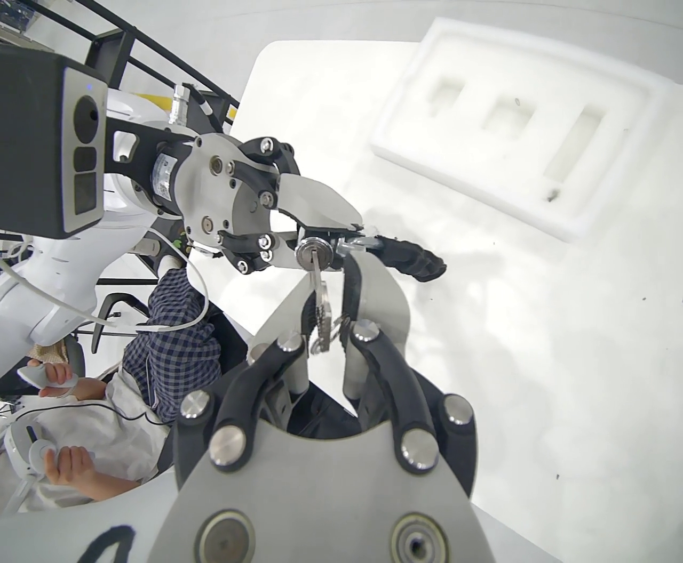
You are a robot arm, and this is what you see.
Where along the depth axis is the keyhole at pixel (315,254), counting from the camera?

It's 13 centimetres away.

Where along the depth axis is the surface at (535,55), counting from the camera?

It's 28 centimetres away.

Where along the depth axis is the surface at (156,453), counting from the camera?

It's 65 centimetres away.

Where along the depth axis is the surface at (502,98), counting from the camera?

It's 31 centimetres away.

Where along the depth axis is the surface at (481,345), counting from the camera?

It's 34 centimetres away.

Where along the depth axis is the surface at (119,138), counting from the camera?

It's 16 centimetres away.

